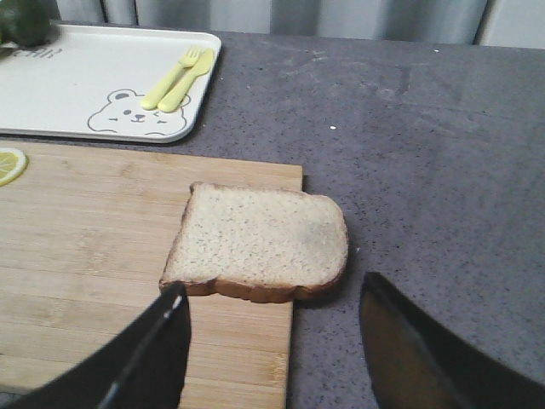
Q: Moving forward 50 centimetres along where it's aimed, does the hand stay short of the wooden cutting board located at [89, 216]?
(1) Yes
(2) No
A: (2)
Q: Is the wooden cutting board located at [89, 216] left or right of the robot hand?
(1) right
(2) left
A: (2)
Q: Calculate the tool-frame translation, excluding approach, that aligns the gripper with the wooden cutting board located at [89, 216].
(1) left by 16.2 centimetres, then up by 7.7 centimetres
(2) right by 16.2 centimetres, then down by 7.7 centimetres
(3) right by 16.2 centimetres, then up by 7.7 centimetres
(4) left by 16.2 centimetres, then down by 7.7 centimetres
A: (4)
